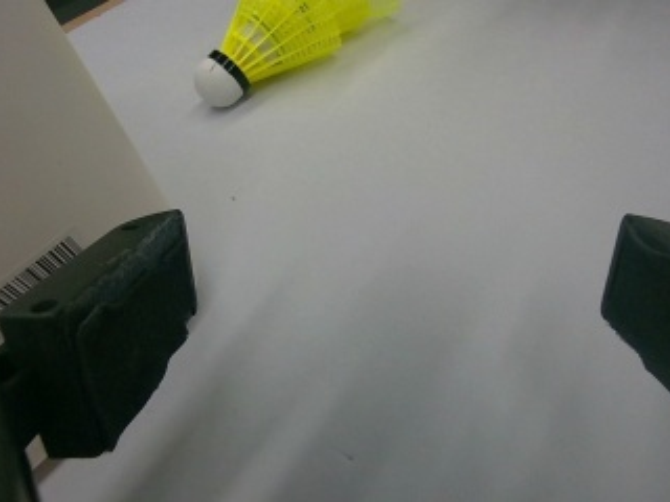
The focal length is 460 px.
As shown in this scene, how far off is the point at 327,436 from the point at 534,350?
6.6 cm

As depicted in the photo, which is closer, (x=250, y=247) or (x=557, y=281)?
(x=557, y=281)

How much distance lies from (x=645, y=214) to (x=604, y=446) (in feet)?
0.290

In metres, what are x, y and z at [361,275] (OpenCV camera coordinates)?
(0.010, 0.009, 0.164)

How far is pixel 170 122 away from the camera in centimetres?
26.5

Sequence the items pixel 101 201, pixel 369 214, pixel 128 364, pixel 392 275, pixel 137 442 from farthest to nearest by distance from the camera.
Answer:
1. pixel 369 214
2. pixel 392 275
3. pixel 137 442
4. pixel 101 201
5. pixel 128 364

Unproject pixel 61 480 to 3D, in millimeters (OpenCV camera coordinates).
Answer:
(-79, 67, 137)

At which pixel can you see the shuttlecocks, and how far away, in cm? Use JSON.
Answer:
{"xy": [279, 40], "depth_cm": 25.4}

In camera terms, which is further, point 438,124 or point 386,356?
point 438,124

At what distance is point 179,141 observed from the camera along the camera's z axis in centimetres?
25.0

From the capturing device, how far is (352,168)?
20.5 centimetres

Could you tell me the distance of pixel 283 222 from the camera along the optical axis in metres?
0.191

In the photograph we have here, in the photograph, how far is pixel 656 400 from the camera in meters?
0.114

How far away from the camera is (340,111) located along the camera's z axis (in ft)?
0.779

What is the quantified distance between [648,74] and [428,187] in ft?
0.418

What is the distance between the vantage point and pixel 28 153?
0.103 metres

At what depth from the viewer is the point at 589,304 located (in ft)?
0.448

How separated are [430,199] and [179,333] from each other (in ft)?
0.391
